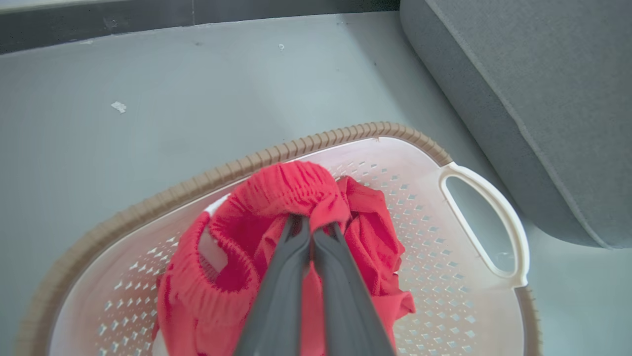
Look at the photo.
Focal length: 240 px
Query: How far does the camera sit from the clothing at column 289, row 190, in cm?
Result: 10.5 cm.
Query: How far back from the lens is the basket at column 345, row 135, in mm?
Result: 176 mm.
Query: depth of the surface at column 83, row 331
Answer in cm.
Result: 11.1 cm.
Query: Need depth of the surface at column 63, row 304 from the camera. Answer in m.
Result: 0.097 m.
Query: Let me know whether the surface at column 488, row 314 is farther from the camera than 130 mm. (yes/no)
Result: Yes.
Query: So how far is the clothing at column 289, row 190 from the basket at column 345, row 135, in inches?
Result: 3.4 in.
